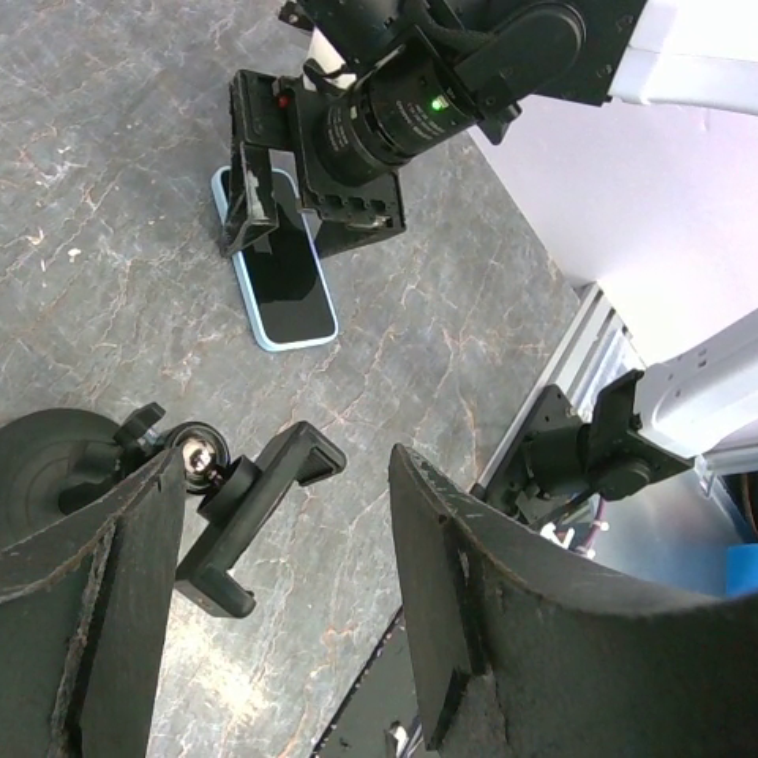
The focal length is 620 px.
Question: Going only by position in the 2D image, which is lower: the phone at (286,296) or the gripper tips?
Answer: the gripper tips

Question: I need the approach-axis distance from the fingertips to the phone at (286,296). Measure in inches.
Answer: 10.9 inches

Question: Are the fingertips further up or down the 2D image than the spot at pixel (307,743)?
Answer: up

